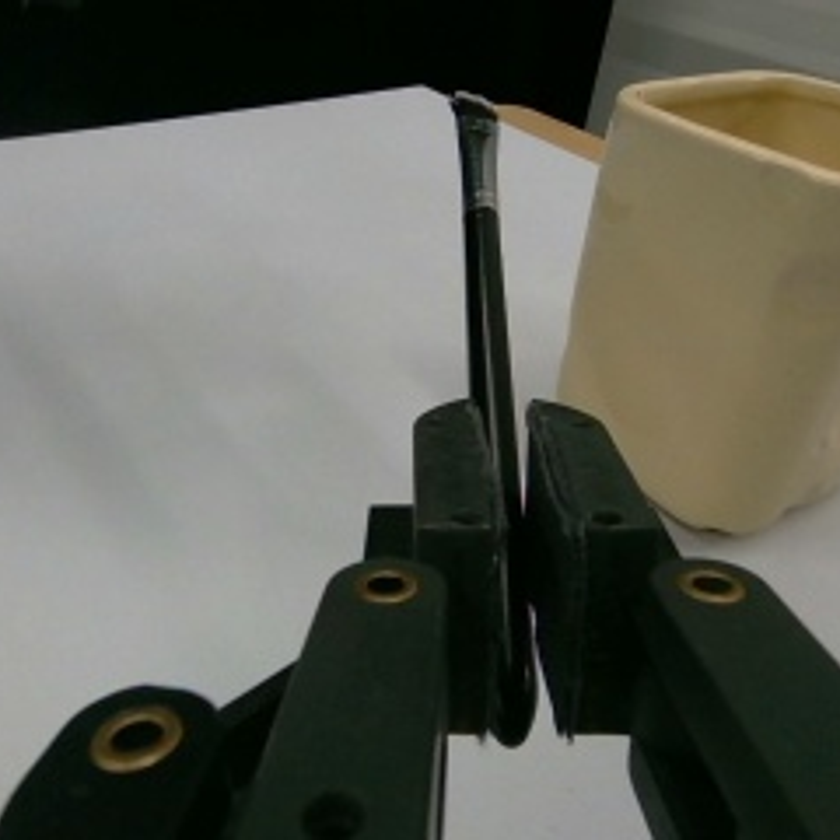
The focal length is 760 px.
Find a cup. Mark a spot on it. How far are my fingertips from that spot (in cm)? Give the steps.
Where the fingertips would meet: at (496, 463), depth ≈ 11.2 cm
Cup: at (799, 201), depth ≈ 15.8 cm
Ahead = object depth - fingertip depth = 15.8 - 11.2 = 4.6 cm
Right of the fingertips ≈ 6.7 cm
Down from the fingertips ≈ -5.2 cm
Total distance = √(ahead² + right² + down²) = √(4.6² + 6.7² + (-5.2)²) = 9.6 cm
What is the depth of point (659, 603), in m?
0.067
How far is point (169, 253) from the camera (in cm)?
34.7
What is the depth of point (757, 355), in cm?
18.0
